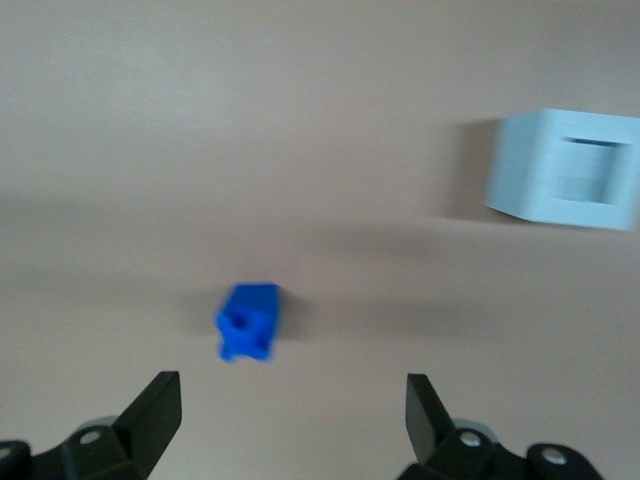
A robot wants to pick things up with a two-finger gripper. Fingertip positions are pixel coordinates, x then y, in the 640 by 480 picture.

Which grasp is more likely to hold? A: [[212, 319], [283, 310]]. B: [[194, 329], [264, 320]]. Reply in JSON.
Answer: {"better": "A", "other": "finger_hits_object"}

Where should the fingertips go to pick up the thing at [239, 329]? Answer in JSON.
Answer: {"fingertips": [[212, 328], [287, 324]]}

